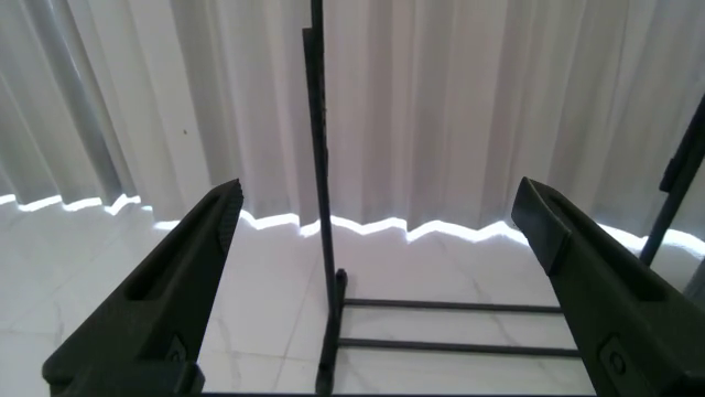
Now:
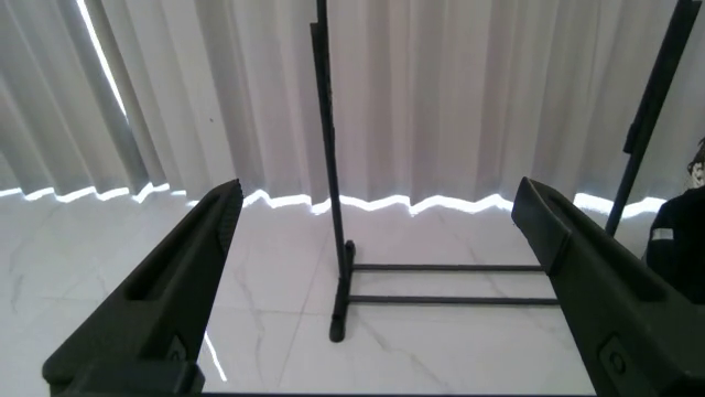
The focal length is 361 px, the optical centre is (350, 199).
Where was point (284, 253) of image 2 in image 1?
[268, 282]
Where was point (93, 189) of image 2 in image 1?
[59, 198]
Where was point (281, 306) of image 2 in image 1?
[261, 348]
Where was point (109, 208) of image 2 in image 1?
[78, 221]
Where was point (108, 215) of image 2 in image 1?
[76, 228]
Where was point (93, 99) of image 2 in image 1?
[61, 101]
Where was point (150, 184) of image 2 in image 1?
[124, 195]
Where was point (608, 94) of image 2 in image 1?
[628, 118]
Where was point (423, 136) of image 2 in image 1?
[425, 155]
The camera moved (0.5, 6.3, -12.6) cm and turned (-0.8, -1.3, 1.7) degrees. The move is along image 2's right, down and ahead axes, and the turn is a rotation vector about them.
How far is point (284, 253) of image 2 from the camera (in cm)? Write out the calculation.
Match in image 1: (268, 282)
Lens distortion: small
With the camera's turn undone = (268, 282) rotated by (0.8, 1.3, -1.7) degrees = (279, 279)
Shift in y = 279 - 253 = 26 px
Pixels from centre = 279 - 199 = 80 px
Depth = (focal length * move down - pixels from centre * move ahead) / shift = (361 * 6.3 - 80 * (-12.6)) / 26 = (2274.3 - (-1008)) / 26 = 3282.3 / 26 = 126.2 cm
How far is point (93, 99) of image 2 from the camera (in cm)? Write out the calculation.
Match in image 1: (61, 101)
Lens distortion: small
With the camera's turn undone = (61, 101) rotated by (0.8, 1.3, -1.7) degrees = (70, 106)
Shift in x = 70 - 93 = -23 px
Pixels from centre = 70 - 350 = -280 px
Depth = (focal length * move right - pixels from centre * move ahead) / shift = (361 * 0.5 - (-280) * (-12.6)) / (-23) = (180.5 - 3528) / (-23) = -3347.5 / (-23) = 145.5 cm
